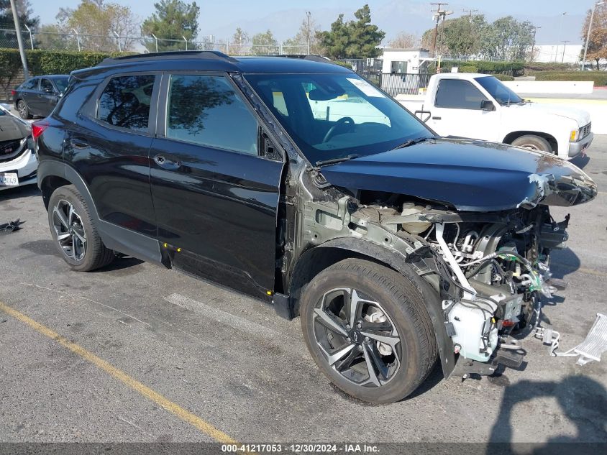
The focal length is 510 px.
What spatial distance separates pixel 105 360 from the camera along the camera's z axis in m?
3.61

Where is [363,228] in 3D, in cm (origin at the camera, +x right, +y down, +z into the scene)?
(35, 0, 296)

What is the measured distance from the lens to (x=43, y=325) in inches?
162

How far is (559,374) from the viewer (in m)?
3.38

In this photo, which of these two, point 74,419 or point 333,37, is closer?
point 74,419

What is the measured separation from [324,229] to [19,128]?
7.22m

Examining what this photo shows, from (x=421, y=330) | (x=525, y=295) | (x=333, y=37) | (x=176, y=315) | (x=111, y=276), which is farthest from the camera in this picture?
(x=333, y=37)

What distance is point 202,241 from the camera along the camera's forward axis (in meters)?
3.75

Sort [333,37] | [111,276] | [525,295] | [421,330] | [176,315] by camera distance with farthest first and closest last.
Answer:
[333,37], [111,276], [176,315], [525,295], [421,330]

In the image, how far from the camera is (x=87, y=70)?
4806mm

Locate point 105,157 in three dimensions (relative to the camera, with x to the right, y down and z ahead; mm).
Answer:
(-1680, -592, 4298)

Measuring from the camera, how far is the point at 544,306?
428 centimetres

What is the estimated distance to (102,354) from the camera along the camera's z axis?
368 cm

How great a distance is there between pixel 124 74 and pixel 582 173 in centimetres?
363

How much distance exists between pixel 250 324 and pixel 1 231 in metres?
4.30

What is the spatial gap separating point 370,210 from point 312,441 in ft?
4.45

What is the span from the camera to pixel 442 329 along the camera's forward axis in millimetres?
2722

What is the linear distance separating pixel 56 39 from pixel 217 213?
109 feet

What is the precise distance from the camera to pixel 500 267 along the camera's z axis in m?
3.02

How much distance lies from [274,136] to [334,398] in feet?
5.56

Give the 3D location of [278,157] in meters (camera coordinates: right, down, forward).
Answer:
(-0.16, -0.45, 3.23)

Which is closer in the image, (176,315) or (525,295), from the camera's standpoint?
(525,295)

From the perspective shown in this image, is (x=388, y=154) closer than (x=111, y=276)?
Yes
